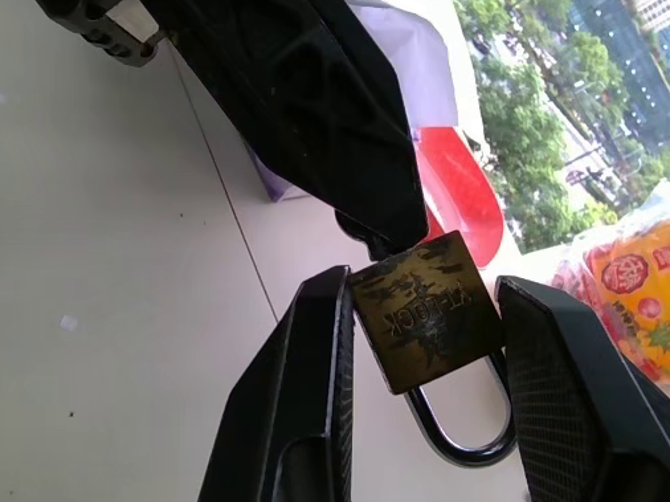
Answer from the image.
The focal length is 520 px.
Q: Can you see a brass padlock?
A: yes
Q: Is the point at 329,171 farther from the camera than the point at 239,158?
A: no
